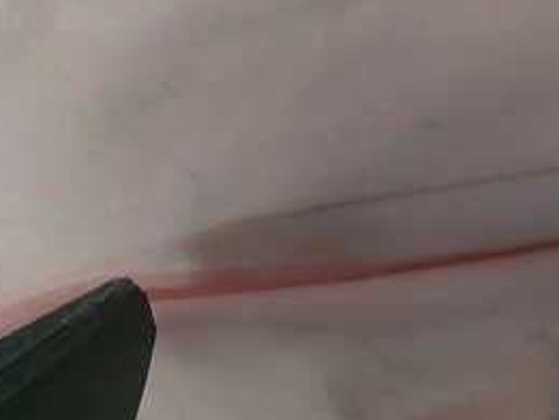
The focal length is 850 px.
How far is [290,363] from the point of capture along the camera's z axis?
0.169m

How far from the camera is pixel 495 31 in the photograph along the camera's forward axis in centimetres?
13.4

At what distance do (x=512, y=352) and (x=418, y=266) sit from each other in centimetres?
2.4

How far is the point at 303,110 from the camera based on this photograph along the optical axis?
15.2 centimetres

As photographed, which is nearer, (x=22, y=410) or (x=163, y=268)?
(x=22, y=410)

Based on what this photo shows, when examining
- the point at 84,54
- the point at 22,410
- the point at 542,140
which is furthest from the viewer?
the point at 84,54

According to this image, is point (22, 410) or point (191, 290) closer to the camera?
point (22, 410)

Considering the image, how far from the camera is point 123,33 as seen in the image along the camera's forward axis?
157mm

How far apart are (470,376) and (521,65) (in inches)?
2.36

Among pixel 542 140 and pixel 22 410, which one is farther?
pixel 542 140

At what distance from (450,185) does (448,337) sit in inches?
1.16

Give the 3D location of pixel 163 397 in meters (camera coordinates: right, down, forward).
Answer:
(-0.024, 0.039, 0.182)

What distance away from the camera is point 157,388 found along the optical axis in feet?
0.597

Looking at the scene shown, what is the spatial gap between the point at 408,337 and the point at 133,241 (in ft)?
0.193

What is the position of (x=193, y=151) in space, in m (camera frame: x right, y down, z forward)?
(-0.016, -0.011, 0.163)

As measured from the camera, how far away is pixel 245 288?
172mm

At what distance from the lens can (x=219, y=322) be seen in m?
0.172

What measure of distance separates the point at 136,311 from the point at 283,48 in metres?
0.052

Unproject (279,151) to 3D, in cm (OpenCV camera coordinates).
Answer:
(0.0, -1.1, 15.6)

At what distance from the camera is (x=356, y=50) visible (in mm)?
144

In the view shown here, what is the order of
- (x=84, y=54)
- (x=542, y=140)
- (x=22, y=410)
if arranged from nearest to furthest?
1. (x=22, y=410)
2. (x=542, y=140)
3. (x=84, y=54)

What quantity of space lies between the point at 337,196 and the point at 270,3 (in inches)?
1.45

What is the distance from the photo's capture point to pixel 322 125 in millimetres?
151
